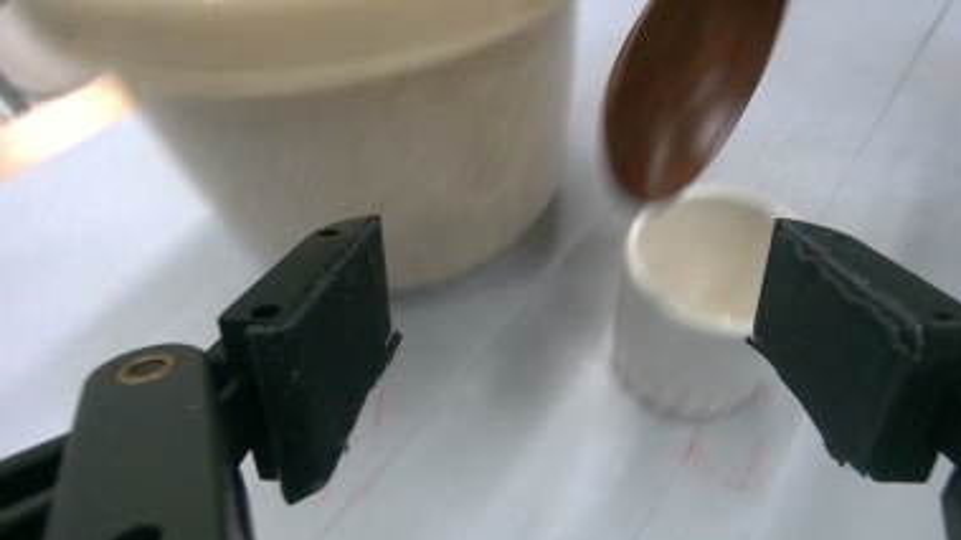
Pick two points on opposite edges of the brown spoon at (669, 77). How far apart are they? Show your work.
Physical span ≈ 4.4 cm
Endpoints: (620, 53), (740, 113)
Span in the image = √((740 - 620)² + (113 - 53)²) = 134 px
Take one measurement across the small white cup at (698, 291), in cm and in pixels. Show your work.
Physical span ≈ 8.7 cm
Endpoints: (681, 414), (713, 189)
Span in the image = √((713 - 681)² + (414 - 189)²) = 227 px
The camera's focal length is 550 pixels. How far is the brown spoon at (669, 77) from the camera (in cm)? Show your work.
Distance = focal length · physical span / span in the image = 550 · 4.4 / 134 = 18.1 cm
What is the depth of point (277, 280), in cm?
8.3
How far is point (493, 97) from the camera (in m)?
0.181
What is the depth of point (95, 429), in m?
0.060
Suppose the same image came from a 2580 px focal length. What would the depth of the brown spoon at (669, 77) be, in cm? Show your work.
Distance = focal length · physical span / span in the image = 2580 · 4.4 / 134 = 84.7 cm
